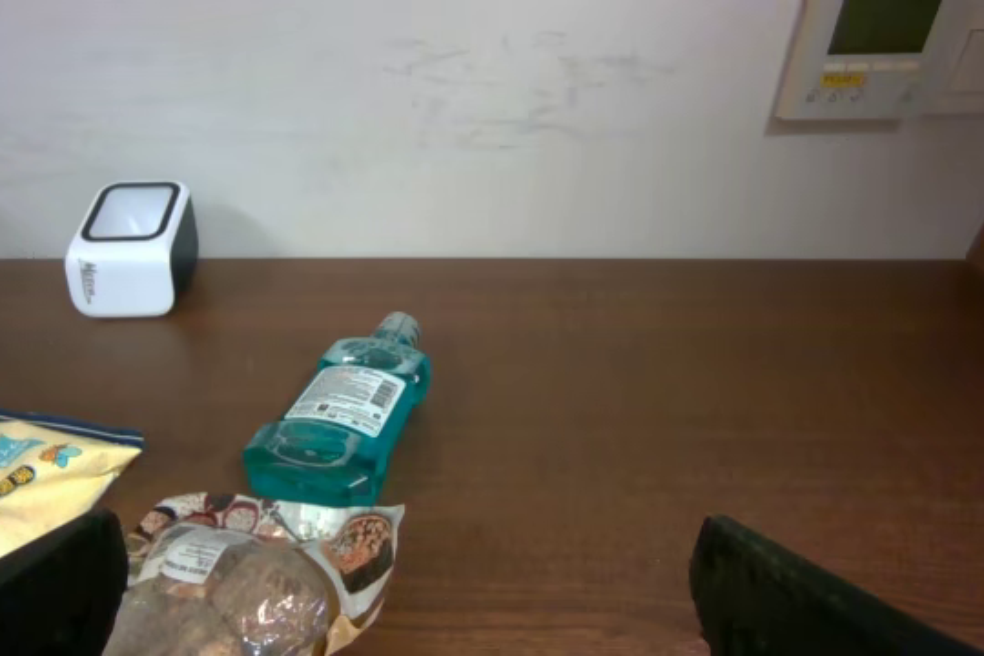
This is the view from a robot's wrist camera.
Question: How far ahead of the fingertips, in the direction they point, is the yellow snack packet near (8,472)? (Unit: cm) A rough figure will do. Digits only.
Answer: 17

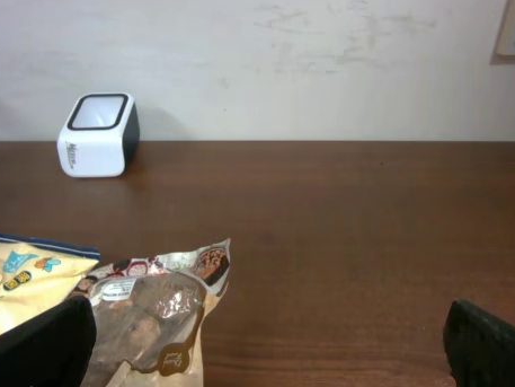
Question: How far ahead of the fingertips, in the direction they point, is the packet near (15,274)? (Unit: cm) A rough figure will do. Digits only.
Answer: 16

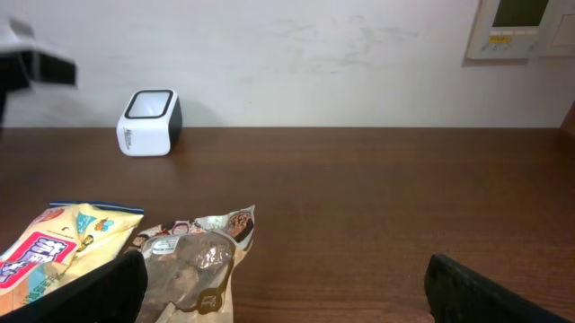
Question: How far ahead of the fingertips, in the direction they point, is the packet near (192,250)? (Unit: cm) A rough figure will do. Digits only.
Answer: 15

